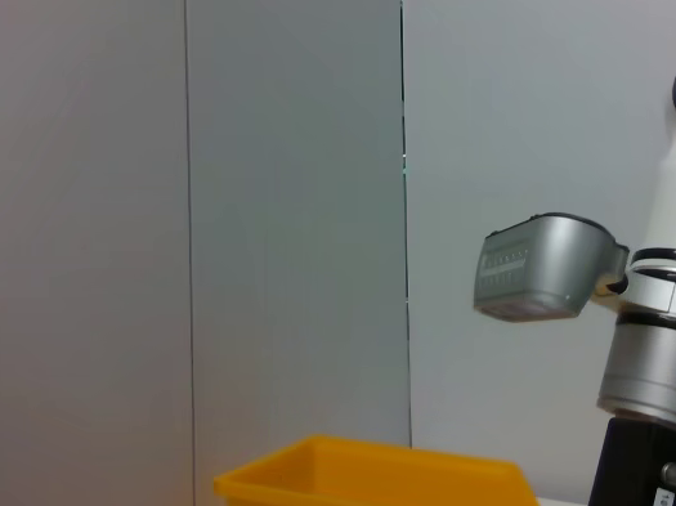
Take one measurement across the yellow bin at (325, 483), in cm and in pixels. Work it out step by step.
Real size ≈ 23.0 cm
Opposite edges: (215, 484), (525, 484)
Size in pixels = 525 − 215 = 310 px
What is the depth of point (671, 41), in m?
0.845
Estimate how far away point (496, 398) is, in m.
0.935
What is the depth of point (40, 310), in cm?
50.6
